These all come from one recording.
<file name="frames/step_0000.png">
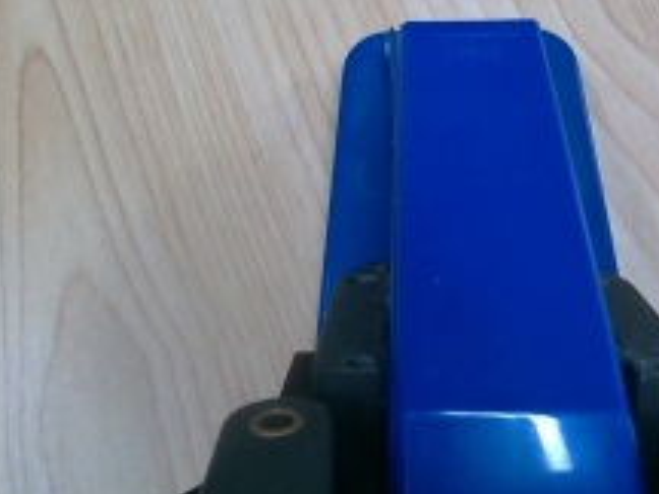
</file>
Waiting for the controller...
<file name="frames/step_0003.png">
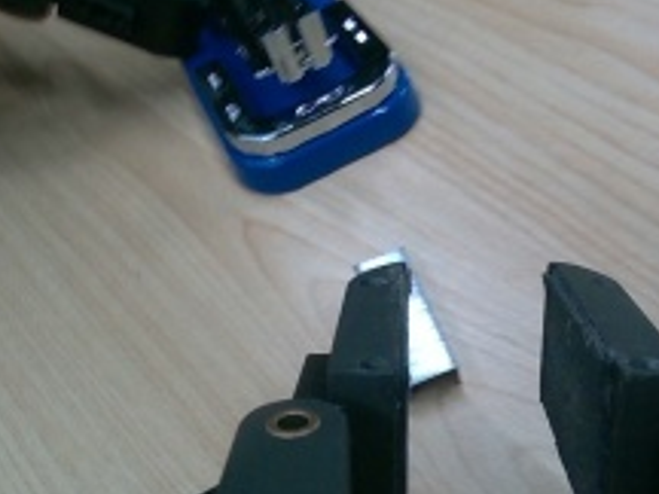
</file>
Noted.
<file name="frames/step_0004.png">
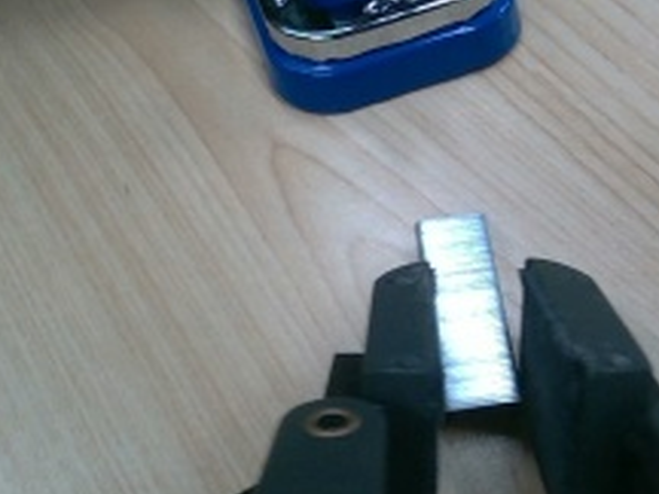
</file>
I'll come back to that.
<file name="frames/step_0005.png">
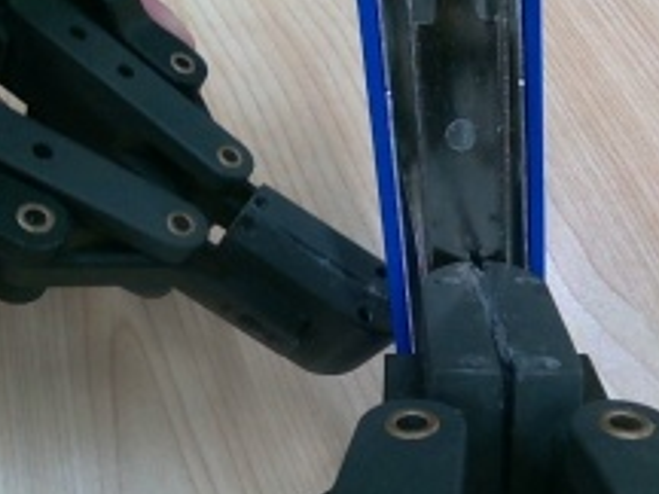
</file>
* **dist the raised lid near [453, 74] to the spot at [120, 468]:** 13 cm
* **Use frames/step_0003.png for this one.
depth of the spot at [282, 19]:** 18 cm
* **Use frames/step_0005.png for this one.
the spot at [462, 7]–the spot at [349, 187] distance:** 12 cm
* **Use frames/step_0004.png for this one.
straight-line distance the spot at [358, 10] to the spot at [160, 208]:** 6 cm
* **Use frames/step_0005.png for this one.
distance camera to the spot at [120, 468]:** 17 cm
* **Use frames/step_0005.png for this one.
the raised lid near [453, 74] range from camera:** 9 cm
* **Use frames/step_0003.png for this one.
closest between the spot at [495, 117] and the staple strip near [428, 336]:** the staple strip near [428, 336]
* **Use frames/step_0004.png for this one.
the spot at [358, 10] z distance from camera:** 14 cm
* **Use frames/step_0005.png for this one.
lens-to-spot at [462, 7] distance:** 8 cm
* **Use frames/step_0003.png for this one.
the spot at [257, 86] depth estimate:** 20 cm
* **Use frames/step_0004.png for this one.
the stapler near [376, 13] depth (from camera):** 14 cm
